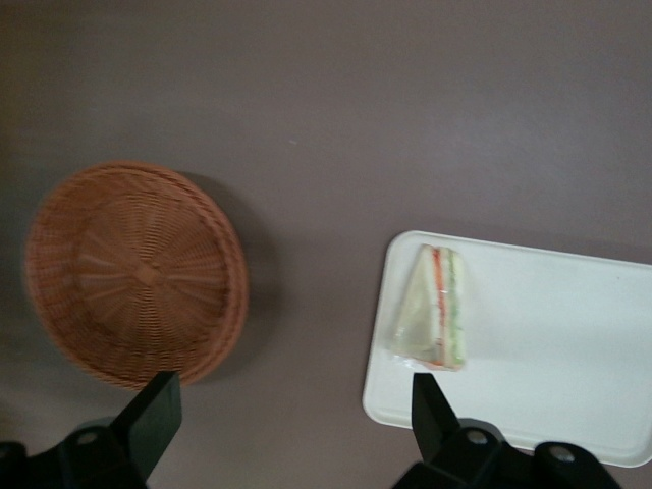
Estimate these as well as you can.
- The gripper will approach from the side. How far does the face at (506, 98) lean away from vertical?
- 90 deg
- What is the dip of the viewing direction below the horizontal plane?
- 79 deg
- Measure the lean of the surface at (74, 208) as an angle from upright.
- 35 deg
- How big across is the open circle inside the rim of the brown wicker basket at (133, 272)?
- 264 mm
